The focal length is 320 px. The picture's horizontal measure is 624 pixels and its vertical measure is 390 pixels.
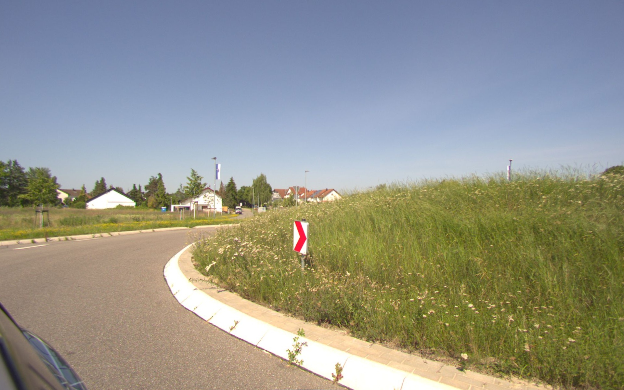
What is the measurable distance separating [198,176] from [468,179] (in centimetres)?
2429

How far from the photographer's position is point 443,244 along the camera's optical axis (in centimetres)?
484

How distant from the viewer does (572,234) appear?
4.21 m

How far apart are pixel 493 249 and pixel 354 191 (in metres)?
6.42

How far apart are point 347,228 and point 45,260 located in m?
8.98

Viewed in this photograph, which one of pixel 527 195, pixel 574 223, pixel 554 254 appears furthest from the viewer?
pixel 527 195

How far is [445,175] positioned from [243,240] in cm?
631

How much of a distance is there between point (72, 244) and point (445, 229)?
50.9 feet

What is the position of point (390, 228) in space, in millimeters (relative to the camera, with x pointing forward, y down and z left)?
(5802, 606, -1494)

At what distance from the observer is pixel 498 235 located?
483 cm

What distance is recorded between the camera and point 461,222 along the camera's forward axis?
5063 mm

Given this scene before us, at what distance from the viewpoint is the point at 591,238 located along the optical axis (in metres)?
4.28

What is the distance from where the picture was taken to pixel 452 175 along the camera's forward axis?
10.3m

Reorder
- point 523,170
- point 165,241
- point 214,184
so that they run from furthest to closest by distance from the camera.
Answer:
point 214,184 > point 165,241 > point 523,170

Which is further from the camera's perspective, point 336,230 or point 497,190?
point 497,190

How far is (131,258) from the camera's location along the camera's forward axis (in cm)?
957

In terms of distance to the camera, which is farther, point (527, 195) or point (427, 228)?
point (527, 195)

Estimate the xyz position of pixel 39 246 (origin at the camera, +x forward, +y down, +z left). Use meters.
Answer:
(13.38, 2.11, 11.05)

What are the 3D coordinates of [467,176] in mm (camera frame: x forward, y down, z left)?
(10151, -535, -5014)

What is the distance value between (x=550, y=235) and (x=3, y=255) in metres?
14.7

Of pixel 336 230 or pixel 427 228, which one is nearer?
pixel 427 228

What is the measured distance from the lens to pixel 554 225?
15.7ft

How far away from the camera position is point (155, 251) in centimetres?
1131
